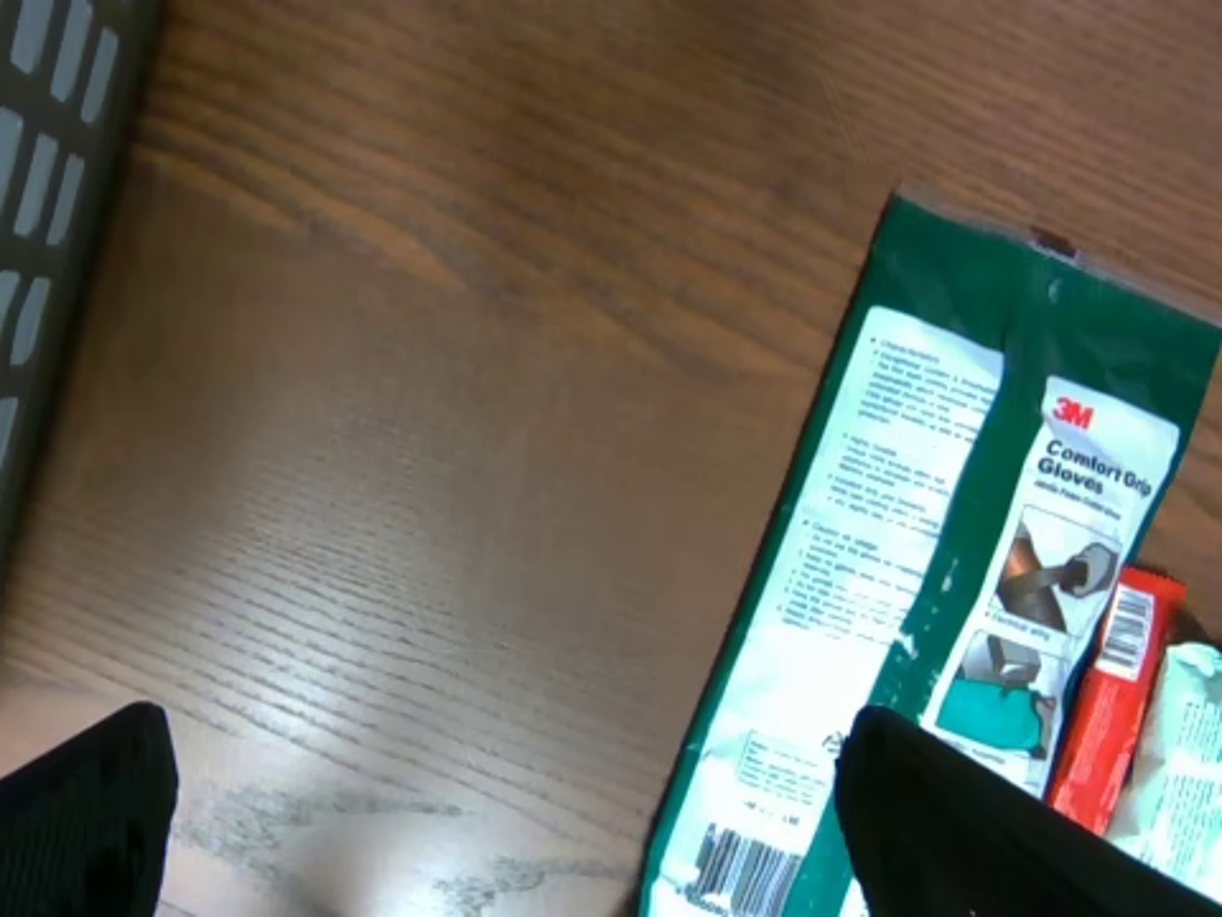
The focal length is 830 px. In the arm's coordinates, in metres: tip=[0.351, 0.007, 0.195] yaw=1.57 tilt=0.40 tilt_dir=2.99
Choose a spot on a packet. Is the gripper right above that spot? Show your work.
Packet: at (1146, 599)
Where the gripper would land: (462, 515)
Gap right in the image: about 0.254 m
Gap up in the image: about -0.031 m
Image right, in the arm's axes = (cos(yaw), sin(yaw)) = (cos(1.57), sin(1.57)) = (0.001, 1.000)
Image up, in the arm's axes = (-sin(yaw), cos(yaw)) = (-1.000, 0.001)
Move = gap right * image right + gap up * image up = 0.254 * (0.001, 1.000) + (-0.031) * (-1.000, 0.001) = (0.031, 0.254) m
Target = tip + move = (0.351, 0.007) + (0.031, 0.254) = (0.382, 0.261) m
Length of the move = sqrt(0.031^2 + 0.254^2) = 0.256 m
Lined up (within 0.02 m)? 0.256 >= 0.02, so no
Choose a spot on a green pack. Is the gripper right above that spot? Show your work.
Green pack: at (1011, 393)
Where the gripper would land: (462, 515)
Gap right in the image: about 0.193 m
Gap up in the image: about 0.045 m
Image right, in the arm's axes = (cos(yaw), sin(yaw)) = (cos(1.57), sin(1.57)) = (0.001, 1.000)
Image up, in the arm's axes = (-sin(yaw), cos(yaw)) = (-1.000, 0.001)
Move = gap right * image right + gap up * image up = 0.193 * (0.001, 1.000) + 0.045 * (-1.000, 0.001) = (-0.045, 0.193) m
Target = tip + move = (0.351, 0.007) + (-0.045, 0.193) = (0.306, 0.200) m
Length of the move = sqrt((-0.045)^2 + 0.193^2) = 0.198 m
Lined up (within 0.02 m)? 0.198 >= 0.02, so no
